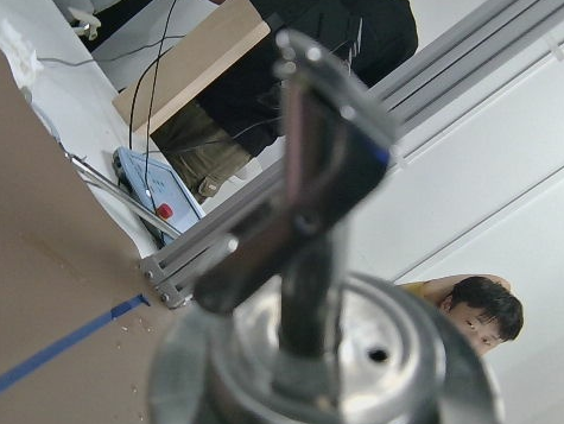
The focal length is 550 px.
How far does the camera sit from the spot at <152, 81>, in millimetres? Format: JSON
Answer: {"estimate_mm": 1285}
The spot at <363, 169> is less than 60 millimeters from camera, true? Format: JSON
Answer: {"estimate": false}
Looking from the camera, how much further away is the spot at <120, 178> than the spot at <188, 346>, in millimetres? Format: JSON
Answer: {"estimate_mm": 919}
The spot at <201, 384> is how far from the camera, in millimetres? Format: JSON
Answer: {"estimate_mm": 169}
